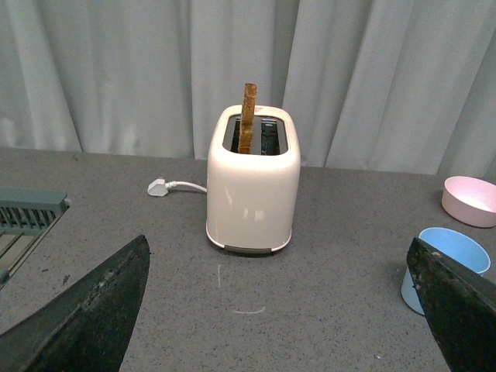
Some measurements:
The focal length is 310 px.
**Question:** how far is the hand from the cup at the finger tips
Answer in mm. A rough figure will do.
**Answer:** My estimate: 406 mm.

